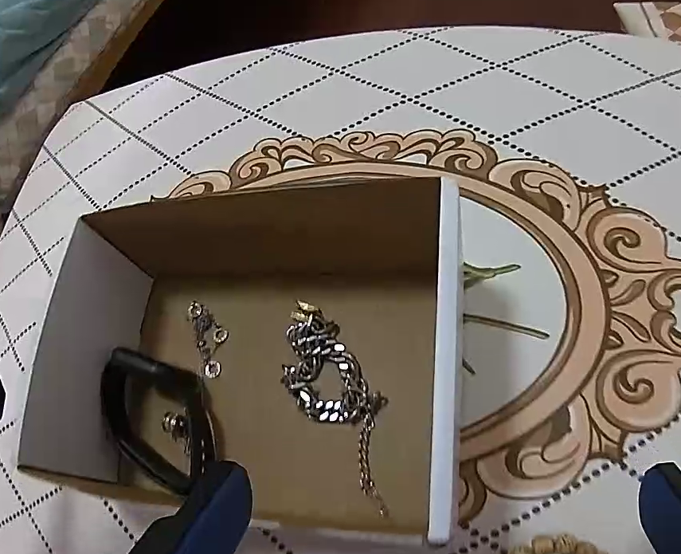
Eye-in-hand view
the spot at pixel [604, 170] vs the spot at pixel [535, 46] farther: The spot at pixel [535, 46].
est. distance the spot at pixel [535, 46] to the spot at pixel [138, 279]: 283 mm.
d_depth(the spot at pixel [174, 175], the spot at pixel [671, 396]): 141 mm.
